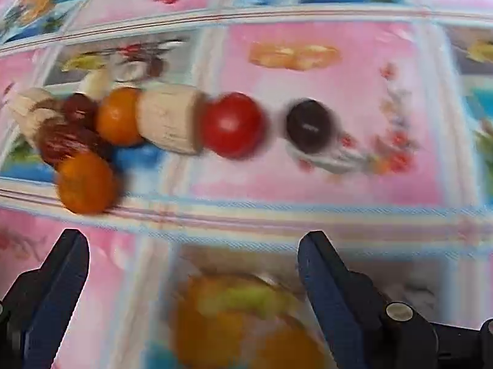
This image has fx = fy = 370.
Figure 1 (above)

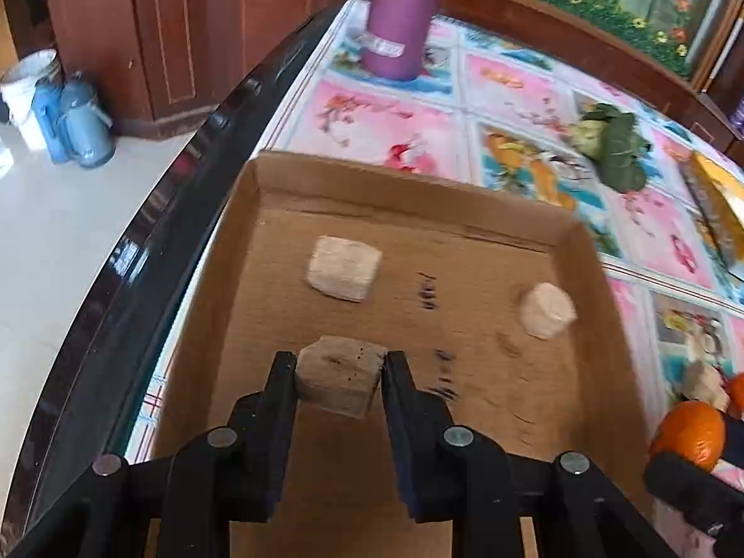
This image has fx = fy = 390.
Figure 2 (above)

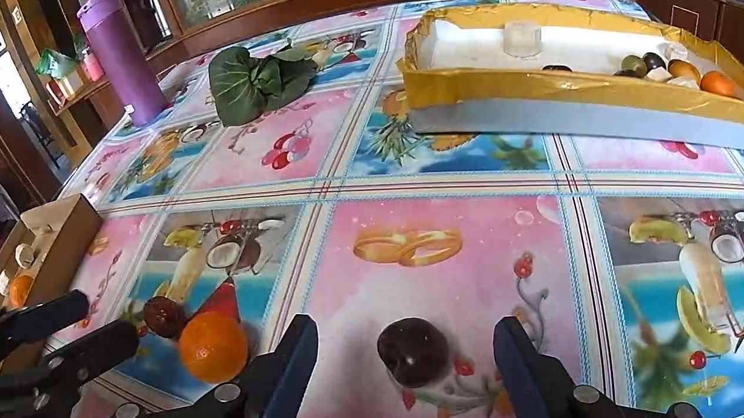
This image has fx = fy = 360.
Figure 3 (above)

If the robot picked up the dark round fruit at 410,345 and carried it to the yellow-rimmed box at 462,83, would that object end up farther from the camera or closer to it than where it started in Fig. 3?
farther
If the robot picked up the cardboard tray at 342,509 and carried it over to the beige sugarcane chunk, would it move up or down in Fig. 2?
up
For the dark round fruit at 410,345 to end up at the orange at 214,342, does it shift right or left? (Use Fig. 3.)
left
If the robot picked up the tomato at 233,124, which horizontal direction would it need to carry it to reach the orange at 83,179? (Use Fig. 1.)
left
